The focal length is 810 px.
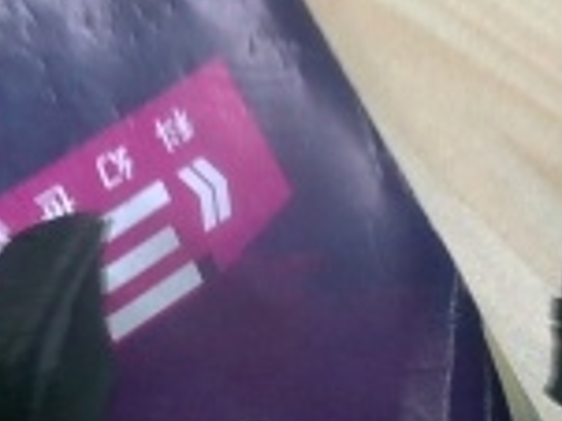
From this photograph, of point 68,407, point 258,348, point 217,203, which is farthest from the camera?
point 217,203

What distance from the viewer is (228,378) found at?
9.4cm

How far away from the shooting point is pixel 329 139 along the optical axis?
0.12m

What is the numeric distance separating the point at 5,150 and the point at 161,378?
0.04 meters

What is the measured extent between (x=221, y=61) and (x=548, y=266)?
0.198ft

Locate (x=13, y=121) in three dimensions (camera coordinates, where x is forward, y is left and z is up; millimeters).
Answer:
(117, 39, 13)

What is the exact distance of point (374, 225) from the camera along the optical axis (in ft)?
0.40

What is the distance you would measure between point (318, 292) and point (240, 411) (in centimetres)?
2.9

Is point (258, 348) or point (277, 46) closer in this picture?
point (258, 348)

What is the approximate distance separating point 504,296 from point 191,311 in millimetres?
54

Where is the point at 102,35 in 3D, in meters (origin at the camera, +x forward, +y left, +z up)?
(0.123, 0.027, 0.027)

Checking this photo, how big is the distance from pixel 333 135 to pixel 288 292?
25 mm

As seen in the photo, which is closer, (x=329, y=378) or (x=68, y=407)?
(x=68, y=407)

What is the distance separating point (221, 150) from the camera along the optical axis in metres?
0.12

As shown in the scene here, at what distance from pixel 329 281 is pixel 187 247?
0.02m

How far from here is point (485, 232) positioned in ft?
0.42

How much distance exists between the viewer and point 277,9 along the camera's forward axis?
128 mm

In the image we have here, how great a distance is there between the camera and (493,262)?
0.417ft

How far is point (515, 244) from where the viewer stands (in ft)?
0.42

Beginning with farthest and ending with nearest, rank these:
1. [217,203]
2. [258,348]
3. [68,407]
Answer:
1. [217,203]
2. [258,348]
3. [68,407]

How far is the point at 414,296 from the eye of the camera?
0.12 metres

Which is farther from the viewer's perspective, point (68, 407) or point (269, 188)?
point (269, 188)

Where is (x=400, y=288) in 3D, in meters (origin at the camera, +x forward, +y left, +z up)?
(0.119, -0.017, -0.011)
